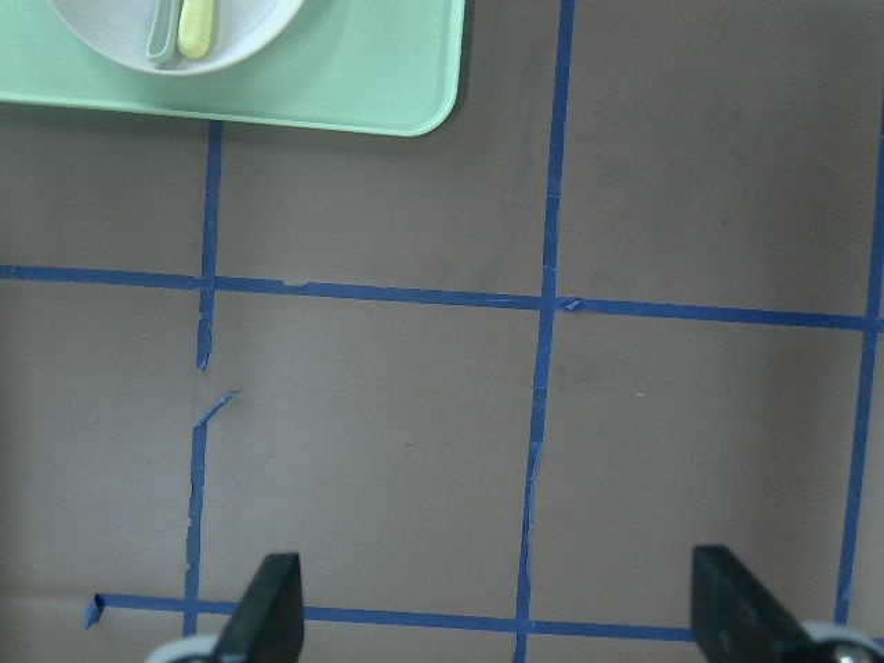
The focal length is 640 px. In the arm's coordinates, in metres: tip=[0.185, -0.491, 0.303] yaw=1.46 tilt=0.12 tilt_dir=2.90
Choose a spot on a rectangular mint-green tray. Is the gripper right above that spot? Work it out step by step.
Rectangular mint-green tray: at (357, 65)
Spot straight below the gripper: (459, 420)
Gap right in the picture ~ -0.067 m
Gap up in the picture ~ 0.252 m
Picture right, in the arm's axes = (cos(yaw), sin(yaw)) = (cos(1.46), sin(1.46)) = (0.111, 0.994)
Picture up, in the arm's axes = (-sin(yaw), cos(yaw)) = (-0.994, 0.111)
Move = gap right * picture right + gap up * picture up = -0.067 * (0.111, 0.994) + 0.252 * (-0.994, 0.111) = (-0.258, -0.039) m
Goal = tip + move = (0.185, -0.491) + (-0.258, -0.039) = (-0.073, -0.530) m
Length of the move = sqrt((-0.258)**2 + (-0.039)**2) = 0.261 m
Lined up (within 0.02 m)? 0.261 >= 0.02, so no
